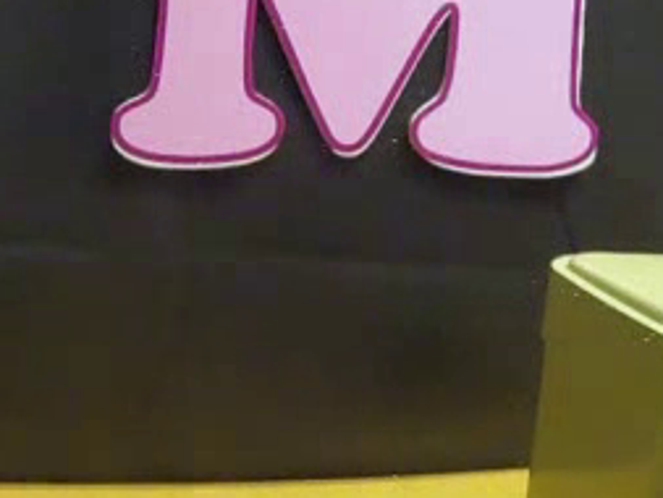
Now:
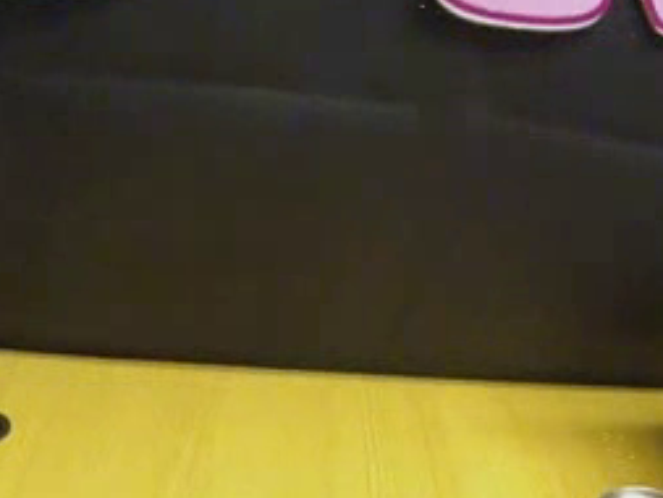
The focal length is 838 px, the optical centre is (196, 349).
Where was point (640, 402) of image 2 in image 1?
[381, 493]
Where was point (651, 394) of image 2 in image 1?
[393, 484]
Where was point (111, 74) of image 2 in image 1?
out of view
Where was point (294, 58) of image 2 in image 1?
[0, 211]
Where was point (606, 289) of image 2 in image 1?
[328, 389]
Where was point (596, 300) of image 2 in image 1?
[320, 399]
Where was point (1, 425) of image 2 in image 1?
out of view
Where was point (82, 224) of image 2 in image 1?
out of view
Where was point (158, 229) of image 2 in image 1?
out of view
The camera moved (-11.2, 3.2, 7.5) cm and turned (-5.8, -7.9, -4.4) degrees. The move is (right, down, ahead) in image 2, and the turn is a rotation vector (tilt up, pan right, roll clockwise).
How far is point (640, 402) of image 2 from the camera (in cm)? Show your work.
In image 1: (381, 493)
Lens distortion: too large to triangulate
Estimated depth: about 64.1 cm
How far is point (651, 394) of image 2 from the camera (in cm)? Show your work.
In image 1: (393, 484)
Lens distortion: too large to triangulate
Estimated depth: about 65.0 cm
